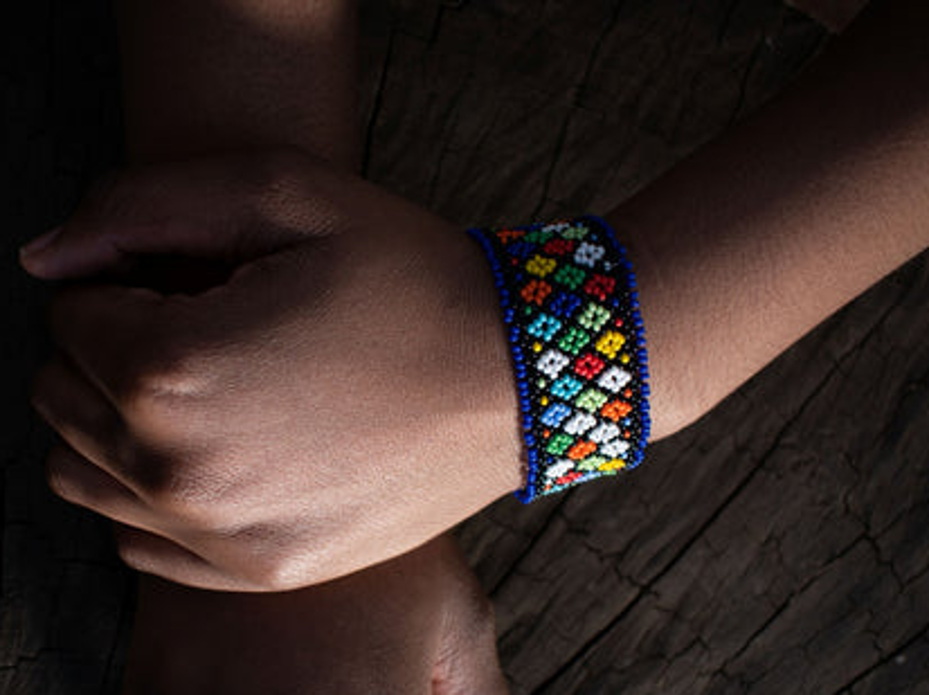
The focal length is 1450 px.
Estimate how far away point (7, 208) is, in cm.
35.8
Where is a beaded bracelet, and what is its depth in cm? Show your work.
Pixel: (572, 349)
Edge pixels: (554, 223), (590, 477)
Size in pixels = √((590 − 554)² + (477 − 223)²) = 257 px
True size ≈ 5.4 cm
Depth = focal length × true size ÷ size in pixels = 1450 × 5.4 ÷ 257 = 30.5 cm
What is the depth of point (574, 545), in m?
0.372
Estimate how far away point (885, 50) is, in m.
0.301
